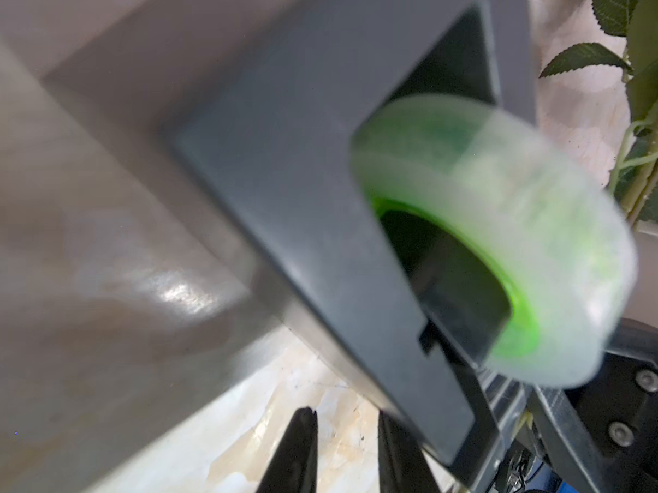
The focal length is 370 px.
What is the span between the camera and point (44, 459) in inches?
3.07

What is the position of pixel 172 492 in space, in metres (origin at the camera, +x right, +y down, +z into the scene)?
(-0.041, 0.061, 0.103)

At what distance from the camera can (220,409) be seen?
0.10 m

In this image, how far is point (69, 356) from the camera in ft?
0.24

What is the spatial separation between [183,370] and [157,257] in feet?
0.10

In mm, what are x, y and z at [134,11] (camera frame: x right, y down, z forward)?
(-33, -38, 62)

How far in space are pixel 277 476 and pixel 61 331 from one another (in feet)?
0.16

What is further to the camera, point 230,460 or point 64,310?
point 230,460

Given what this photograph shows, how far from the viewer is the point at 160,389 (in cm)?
9.0

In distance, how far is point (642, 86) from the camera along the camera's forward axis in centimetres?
14.5

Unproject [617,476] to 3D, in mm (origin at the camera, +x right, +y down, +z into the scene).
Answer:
(103, 77, 131)

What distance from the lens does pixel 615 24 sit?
184 millimetres

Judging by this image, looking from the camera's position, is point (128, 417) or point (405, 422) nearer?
point (405, 422)

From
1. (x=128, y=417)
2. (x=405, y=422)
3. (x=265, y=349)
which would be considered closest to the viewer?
(x=405, y=422)

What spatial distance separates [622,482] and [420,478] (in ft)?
0.37

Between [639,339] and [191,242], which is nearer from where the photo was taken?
[191,242]

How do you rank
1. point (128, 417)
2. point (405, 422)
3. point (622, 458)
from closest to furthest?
point (405, 422) → point (128, 417) → point (622, 458)

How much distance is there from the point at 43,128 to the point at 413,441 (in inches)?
3.49

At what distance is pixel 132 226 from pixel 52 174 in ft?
0.05

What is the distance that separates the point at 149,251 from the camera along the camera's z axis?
7.8 cm

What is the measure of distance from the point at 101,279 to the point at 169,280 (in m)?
0.01

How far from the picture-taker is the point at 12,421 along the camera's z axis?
0.235 feet

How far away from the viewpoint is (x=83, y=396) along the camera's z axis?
7.9 centimetres
